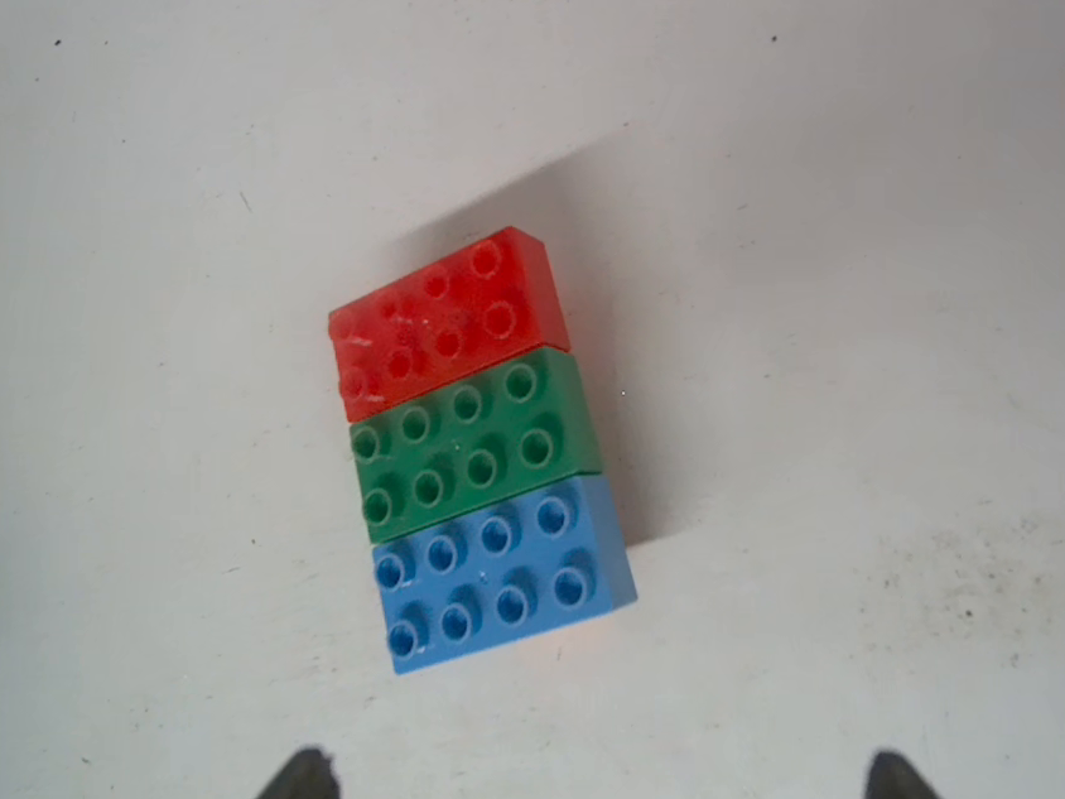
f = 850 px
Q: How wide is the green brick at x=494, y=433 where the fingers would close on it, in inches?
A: 1.2 inches
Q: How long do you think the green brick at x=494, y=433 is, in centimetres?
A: 6.6 centimetres
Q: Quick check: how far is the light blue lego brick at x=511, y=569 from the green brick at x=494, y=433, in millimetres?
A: 32 millimetres
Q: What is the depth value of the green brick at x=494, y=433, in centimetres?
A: 22.1 centimetres
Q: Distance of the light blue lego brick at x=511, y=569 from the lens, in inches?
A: 8.4 inches
